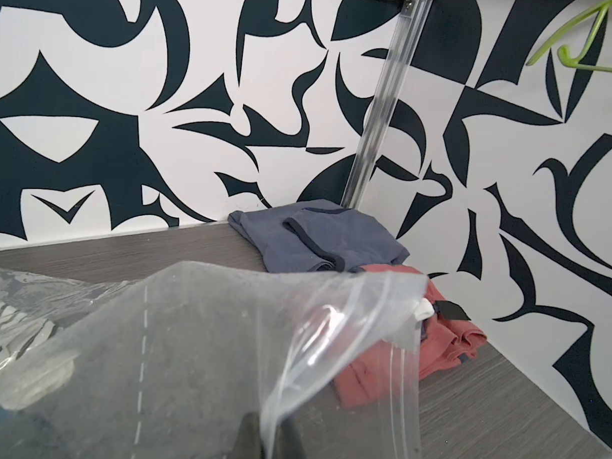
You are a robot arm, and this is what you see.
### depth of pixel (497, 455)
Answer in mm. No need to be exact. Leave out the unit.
407

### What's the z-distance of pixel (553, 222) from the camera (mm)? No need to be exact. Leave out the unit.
572

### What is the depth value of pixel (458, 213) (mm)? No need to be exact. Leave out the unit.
689

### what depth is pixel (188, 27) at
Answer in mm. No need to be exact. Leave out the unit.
490

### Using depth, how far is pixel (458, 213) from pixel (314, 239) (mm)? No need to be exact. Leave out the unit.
279

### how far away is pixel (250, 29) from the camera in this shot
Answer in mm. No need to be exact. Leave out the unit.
551

